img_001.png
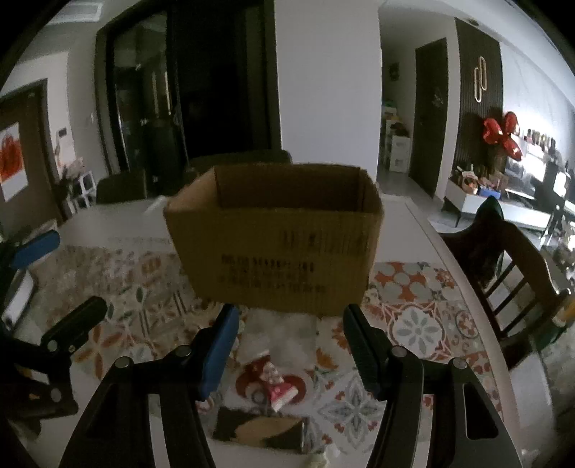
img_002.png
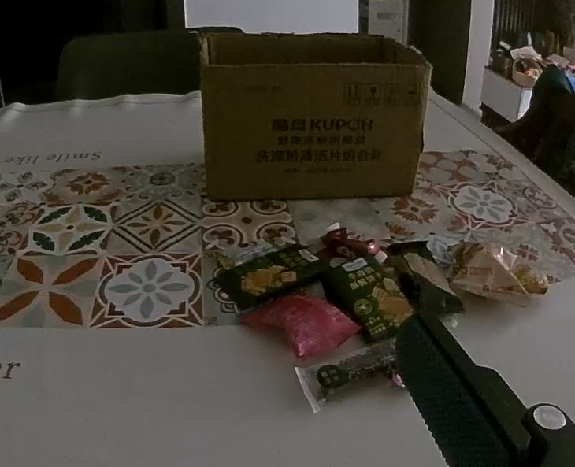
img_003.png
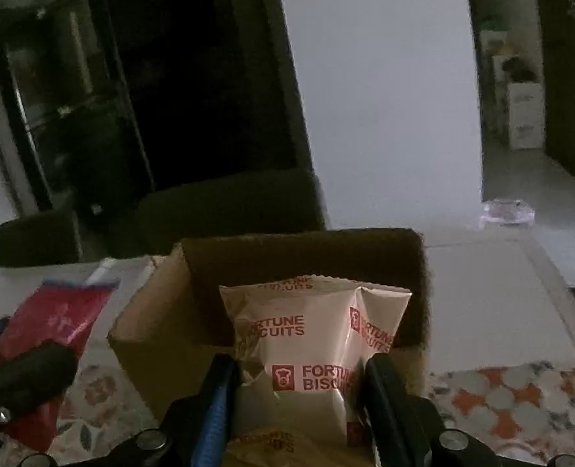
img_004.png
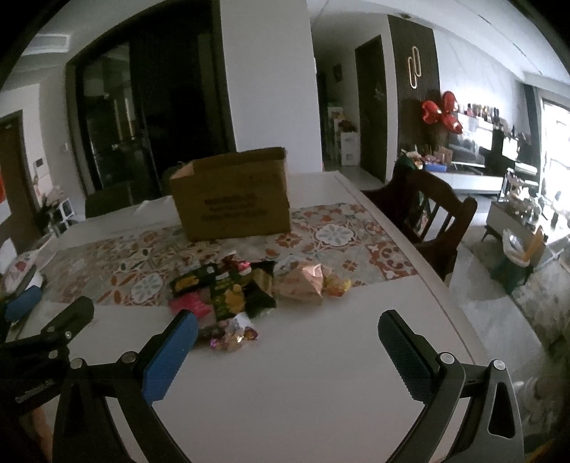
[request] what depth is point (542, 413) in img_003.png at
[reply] roughly 28.2 cm
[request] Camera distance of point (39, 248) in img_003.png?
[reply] roughly 84.7 cm
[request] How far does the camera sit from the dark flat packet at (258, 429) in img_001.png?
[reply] roughly 15.3 cm
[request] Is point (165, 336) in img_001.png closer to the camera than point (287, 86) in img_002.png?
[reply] yep
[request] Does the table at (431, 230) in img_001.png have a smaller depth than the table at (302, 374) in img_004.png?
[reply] nope
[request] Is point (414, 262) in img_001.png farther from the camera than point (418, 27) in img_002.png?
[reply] nope
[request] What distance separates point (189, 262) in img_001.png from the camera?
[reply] roughly 25.3 cm
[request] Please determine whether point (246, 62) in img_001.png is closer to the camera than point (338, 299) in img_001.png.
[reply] nope
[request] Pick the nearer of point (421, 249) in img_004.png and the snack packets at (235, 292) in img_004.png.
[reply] the snack packets at (235, 292) in img_004.png
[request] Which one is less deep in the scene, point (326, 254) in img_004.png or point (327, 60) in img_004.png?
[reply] point (326, 254) in img_004.png
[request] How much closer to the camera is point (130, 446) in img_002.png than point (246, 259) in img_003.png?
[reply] 11.8 cm
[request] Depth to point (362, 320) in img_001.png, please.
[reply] roughly 9.6 cm
